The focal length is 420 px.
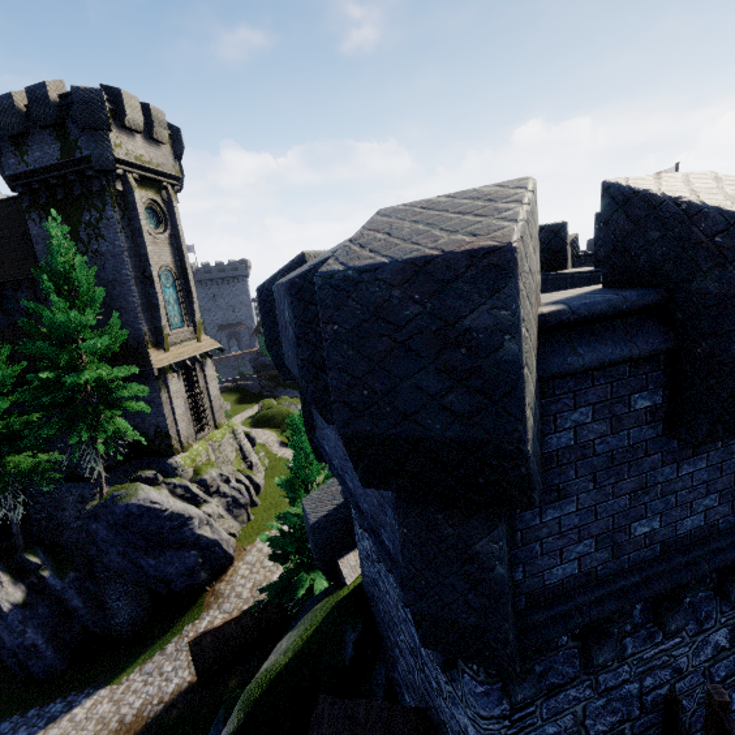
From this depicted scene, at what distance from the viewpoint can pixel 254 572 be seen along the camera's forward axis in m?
22.9

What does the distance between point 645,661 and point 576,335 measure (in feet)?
14.2

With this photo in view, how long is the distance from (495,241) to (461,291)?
0.33m

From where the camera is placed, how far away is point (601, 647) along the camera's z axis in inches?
174

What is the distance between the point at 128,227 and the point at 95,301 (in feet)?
24.3

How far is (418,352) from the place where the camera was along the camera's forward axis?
2.70 m

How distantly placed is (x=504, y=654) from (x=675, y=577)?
2.06m

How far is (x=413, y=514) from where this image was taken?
347 cm

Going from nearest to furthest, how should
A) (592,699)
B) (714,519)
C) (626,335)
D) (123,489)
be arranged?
(626,335) < (714,519) < (592,699) < (123,489)

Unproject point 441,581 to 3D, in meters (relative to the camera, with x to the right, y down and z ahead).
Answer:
(0.61, 1.80, 3.51)

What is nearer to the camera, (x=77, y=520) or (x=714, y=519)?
(x=714, y=519)

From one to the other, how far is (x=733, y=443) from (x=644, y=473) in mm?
1086

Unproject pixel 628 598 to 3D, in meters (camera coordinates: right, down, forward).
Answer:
(2.49, 2.21, 4.05)

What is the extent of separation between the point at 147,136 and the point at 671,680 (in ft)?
101

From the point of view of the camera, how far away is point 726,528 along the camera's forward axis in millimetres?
4206

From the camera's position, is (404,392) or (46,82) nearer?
(404,392)

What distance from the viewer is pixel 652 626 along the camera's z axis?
4862mm

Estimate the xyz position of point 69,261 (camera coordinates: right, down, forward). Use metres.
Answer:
(-12.78, -4.55, 17.56)

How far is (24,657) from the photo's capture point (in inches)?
780

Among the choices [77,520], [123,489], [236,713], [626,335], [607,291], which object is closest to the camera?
[626,335]

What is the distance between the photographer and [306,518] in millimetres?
10770

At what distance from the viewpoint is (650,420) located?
3.64 meters

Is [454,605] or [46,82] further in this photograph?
[46,82]
